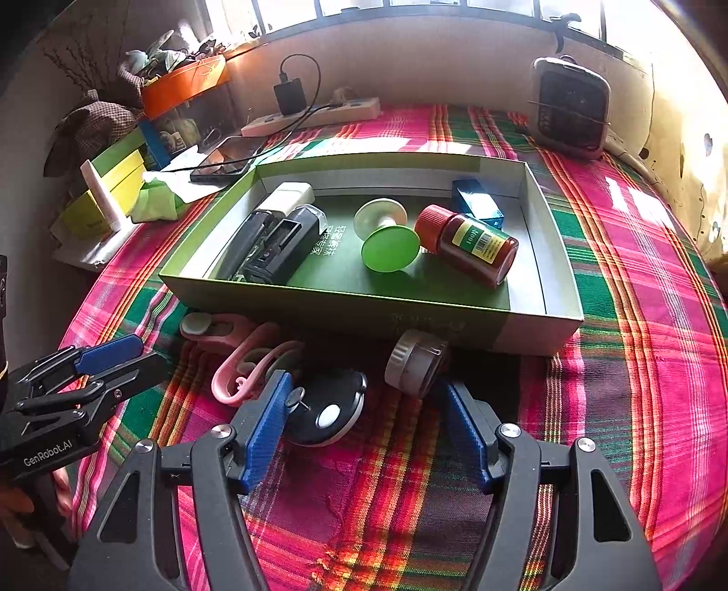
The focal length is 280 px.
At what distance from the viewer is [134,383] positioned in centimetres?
11.0

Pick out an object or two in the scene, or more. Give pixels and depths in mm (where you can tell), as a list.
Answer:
- black-and-white stapler [273,218]: 191 mm
- green-flanged plastic spool [387,237]: 146 mm
- small blue box [478,202]: 173 mm
- round black-and-white gadget [326,412]: 100 mm
- black battery pack [285,243]: 170 mm
- clear lidded jar [417,364]

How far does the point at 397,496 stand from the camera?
96 mm

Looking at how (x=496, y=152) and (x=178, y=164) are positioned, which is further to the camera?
(x=178, y=164)

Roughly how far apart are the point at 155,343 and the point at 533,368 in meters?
0.243

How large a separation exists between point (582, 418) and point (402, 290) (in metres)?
0.122

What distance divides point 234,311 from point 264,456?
99 mm

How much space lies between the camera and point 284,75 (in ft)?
1.187

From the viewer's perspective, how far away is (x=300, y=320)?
5.64 inches

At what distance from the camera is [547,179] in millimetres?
221

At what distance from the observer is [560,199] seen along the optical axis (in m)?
0.197

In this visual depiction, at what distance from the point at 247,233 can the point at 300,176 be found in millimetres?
87

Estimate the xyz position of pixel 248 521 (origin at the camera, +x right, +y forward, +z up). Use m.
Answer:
(-0.053, 0.093, -0.101)

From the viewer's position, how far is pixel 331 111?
14.84 inches

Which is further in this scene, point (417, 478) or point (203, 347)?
point (203, 347)

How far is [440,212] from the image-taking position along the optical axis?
14.9 cm

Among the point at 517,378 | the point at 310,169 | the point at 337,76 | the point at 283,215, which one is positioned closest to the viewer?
the point at 517,378

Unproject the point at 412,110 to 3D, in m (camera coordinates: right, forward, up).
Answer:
(0.087, 0.397, 0.340)
